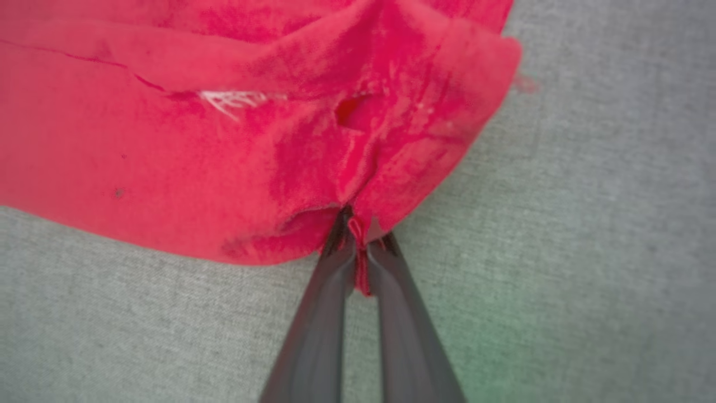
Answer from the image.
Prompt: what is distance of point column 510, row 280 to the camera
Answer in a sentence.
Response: Point column 510, row 280 sits 8.9 centimeters from the camera.

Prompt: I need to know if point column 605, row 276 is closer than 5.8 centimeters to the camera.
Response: no

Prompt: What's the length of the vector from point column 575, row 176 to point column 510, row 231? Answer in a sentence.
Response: Between point column 575, row 176 and point column 510, row 231, the distance is 2.8 centimeters.

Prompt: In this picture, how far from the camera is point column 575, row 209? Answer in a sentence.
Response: The depth of point column 575, row 209 is 8.7 centimeters.

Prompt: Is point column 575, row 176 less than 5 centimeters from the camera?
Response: no

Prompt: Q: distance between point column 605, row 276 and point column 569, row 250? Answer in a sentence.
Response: A straight line from point column 605, row 276 to point column 569, row 250 would be 1.5 centimeters long.

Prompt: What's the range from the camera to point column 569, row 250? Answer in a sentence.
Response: Point column 569, row 250 has a depth from the camera of 8.7 centimeters.

